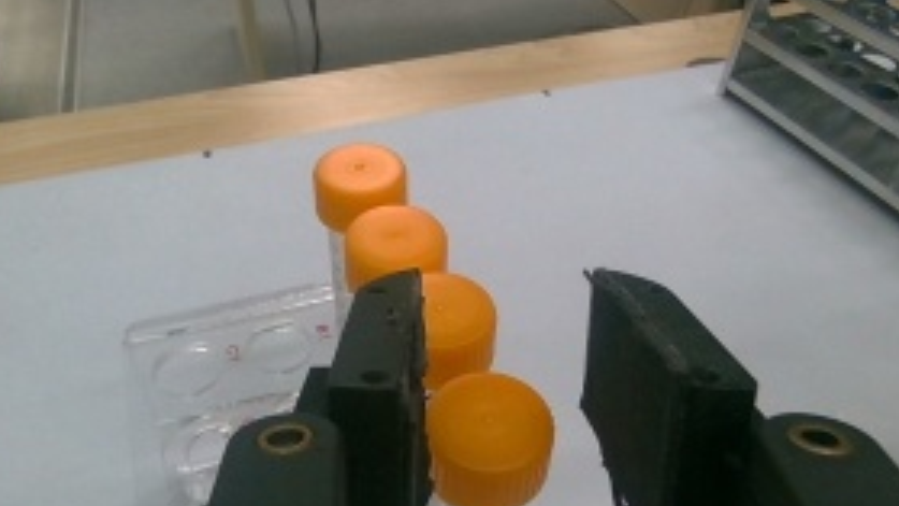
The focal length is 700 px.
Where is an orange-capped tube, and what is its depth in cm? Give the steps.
Pixel: (394, 233)
Opposite edges: (347, 253), (444, 230)
Size in the image = √((444 − 347)² + (253 − 230)²) = 100 px
True size ≈ 2.0 cm
Distance = focal length × true size ÷ size in the image = 700 × 2.0 ÷ 100 = 14.0 cm
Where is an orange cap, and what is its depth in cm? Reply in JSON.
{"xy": [488, 420], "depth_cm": 10.9}
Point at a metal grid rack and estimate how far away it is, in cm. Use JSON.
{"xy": [858, 20], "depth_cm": 33.1}
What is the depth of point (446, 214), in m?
0.337
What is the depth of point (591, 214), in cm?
34.0
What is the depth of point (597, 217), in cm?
33.9
